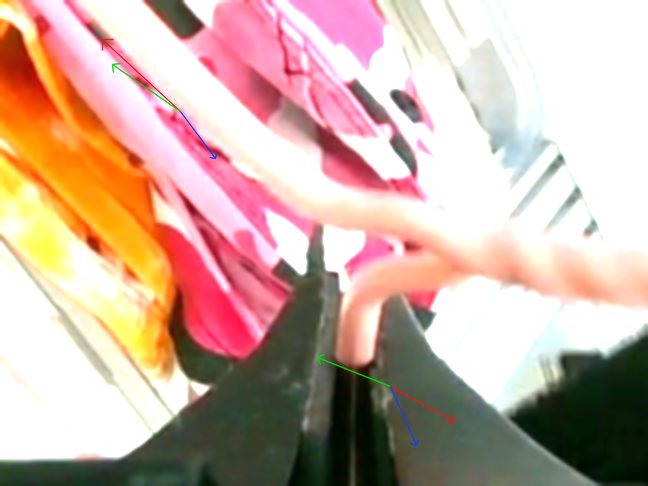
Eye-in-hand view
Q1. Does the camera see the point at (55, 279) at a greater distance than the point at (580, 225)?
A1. No

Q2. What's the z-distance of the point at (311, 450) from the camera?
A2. 84 mm

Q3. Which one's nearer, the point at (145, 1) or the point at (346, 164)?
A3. The point at (145, 1)

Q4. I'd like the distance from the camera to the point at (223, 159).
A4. 310 mm

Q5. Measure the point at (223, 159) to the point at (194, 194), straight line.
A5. 15 mm

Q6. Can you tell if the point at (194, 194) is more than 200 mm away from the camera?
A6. Yes

